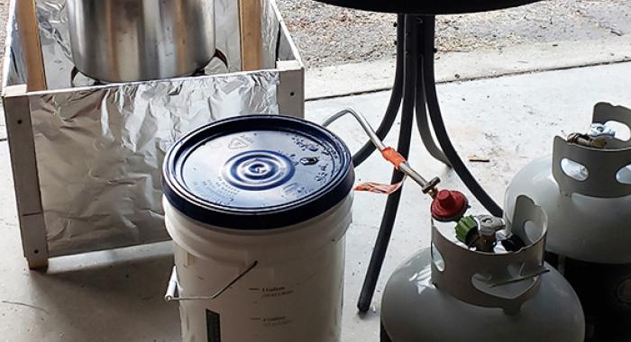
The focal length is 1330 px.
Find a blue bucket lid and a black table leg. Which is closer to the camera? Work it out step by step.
Blue bucket lid: at (258, 173), depth ≈ 220.5 cm
Black table leg: at (403, 150), depth ≈ 262.6 cm
Depths: 220.5 < 262.6
Closer: blue bucket lid
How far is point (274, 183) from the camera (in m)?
2.18
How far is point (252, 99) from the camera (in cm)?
255.2
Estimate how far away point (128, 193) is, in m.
2.57
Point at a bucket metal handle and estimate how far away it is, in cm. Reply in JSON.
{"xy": [176, 287], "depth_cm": 230.3}
